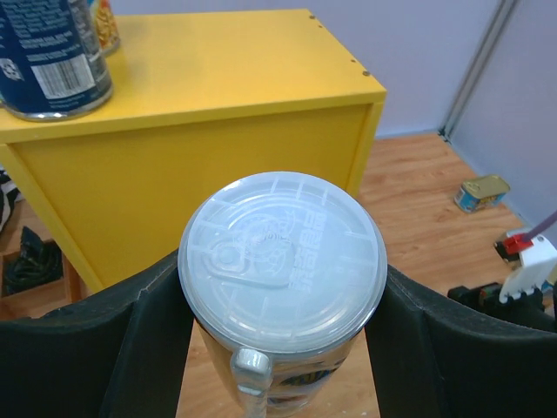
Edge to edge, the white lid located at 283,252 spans 0.064 meters.
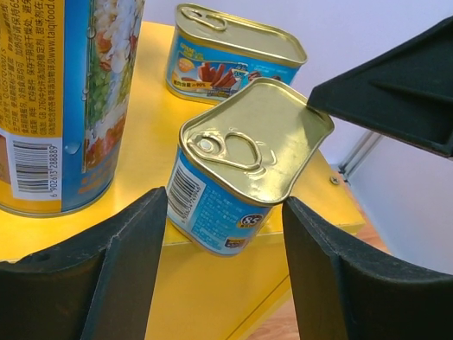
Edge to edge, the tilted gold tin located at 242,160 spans 0.054 meters.
